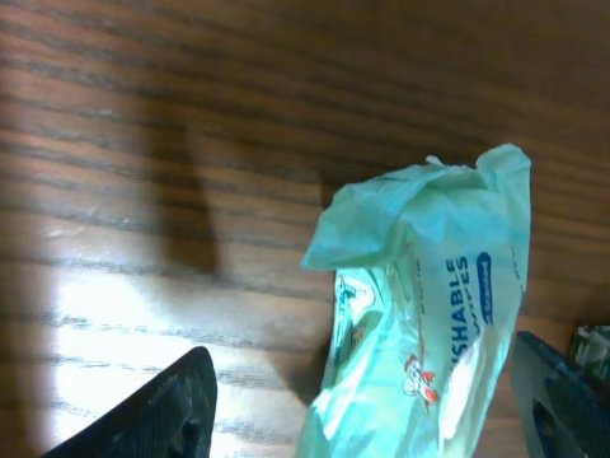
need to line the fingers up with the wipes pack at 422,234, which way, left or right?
right
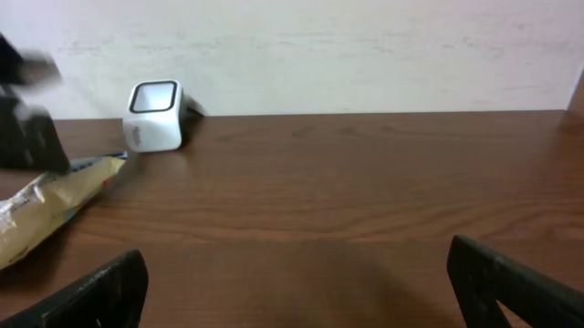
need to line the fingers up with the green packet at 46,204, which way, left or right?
left
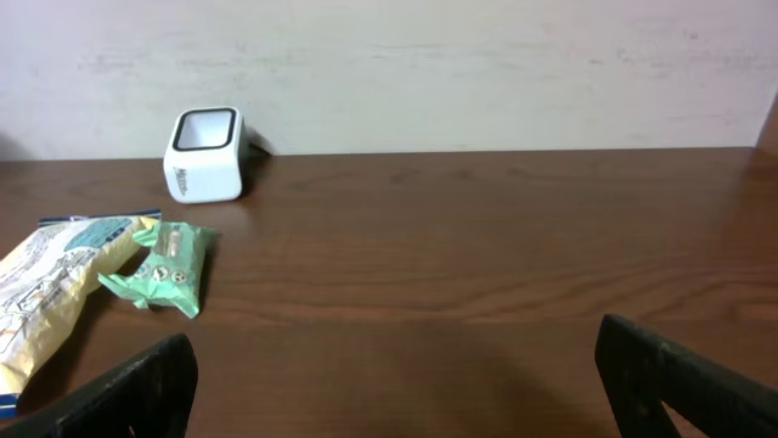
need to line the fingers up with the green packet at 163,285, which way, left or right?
left
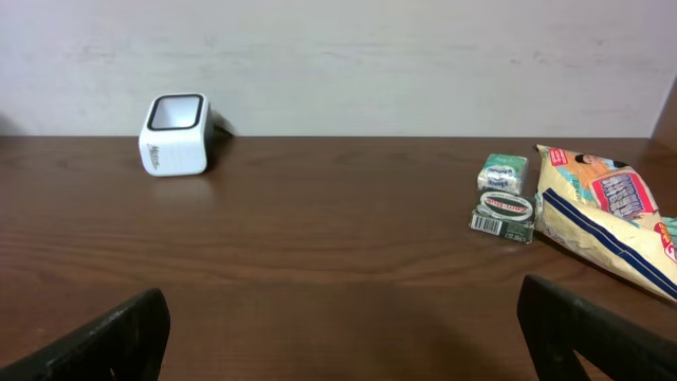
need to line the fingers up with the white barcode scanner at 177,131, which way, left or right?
left
